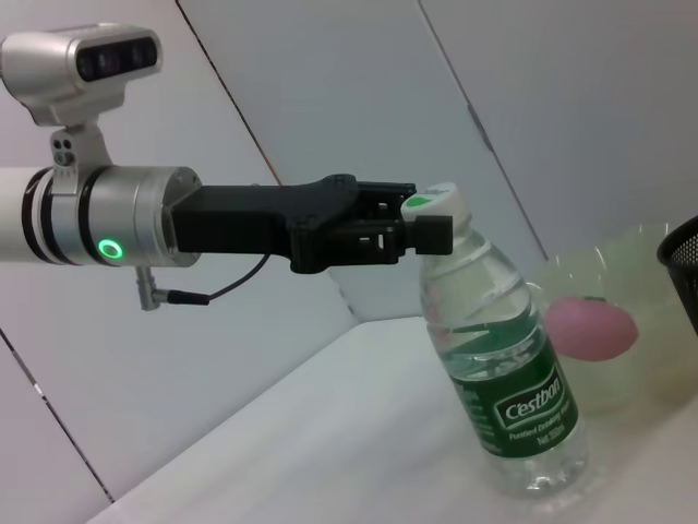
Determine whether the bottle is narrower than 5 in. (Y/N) Y
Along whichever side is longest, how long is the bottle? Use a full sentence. The estimate for the length of the bottle is 7.2 in.
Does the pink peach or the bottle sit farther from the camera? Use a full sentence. Between the pink peach and the bottle, the more distant from the lens is the pink peach.
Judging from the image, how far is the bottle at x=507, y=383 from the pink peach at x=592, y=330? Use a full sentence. The distance from the bottle to the pink peach is 5.2 in.
